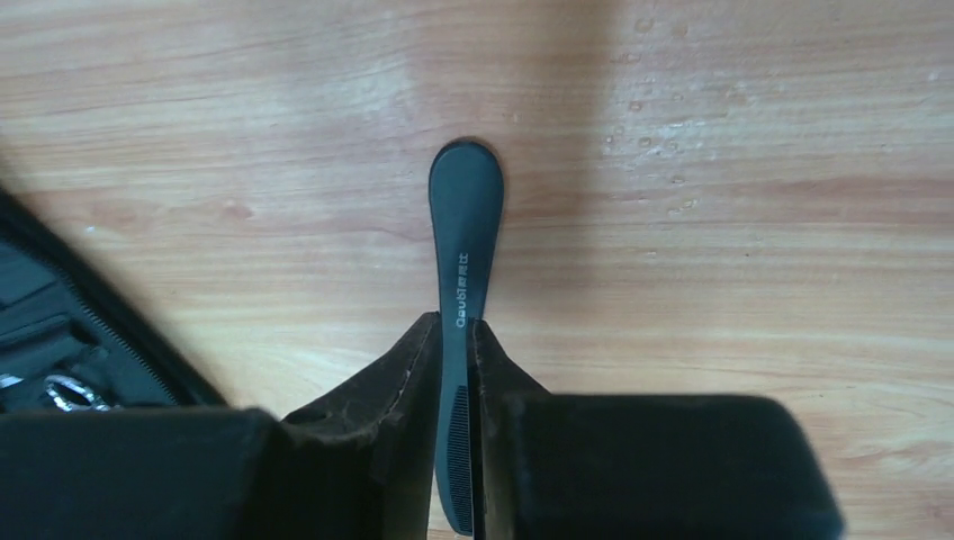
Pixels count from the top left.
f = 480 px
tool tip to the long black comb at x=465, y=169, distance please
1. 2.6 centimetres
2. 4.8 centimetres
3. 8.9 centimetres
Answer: 2.
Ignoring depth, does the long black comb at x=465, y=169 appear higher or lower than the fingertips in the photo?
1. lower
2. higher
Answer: 2.
